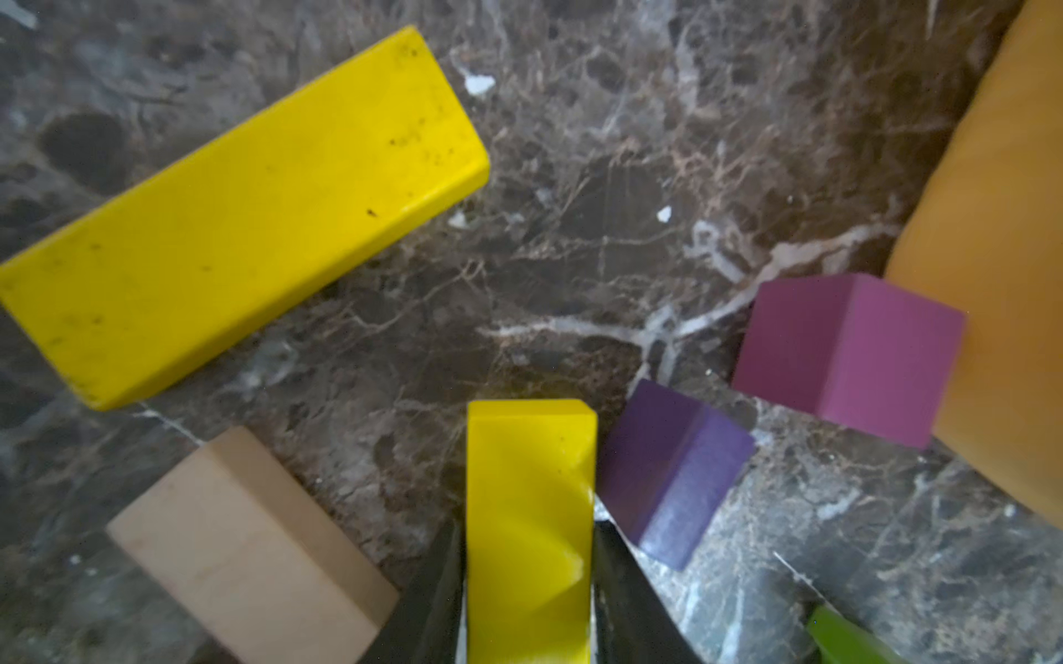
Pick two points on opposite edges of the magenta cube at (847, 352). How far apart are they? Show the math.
Actual size ≈ 3.0 cm
Edges: (826, 420), (872, 276)
Apparent size = √((872 - 826)² + (420 - 276)²) = 151 px
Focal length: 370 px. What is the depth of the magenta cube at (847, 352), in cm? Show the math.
Distance from the camera = focal length × actual size / apparent size = 370 × 3.0 / 151 = 7.4 cm
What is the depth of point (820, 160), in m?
0.106
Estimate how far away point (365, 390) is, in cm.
9.2
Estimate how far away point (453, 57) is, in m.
0.090
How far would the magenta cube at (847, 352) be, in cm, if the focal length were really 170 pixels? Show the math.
Distance from the camera = focal length × actual size / apparent size = 170 × 3.0 / 151 = 3.4 cm
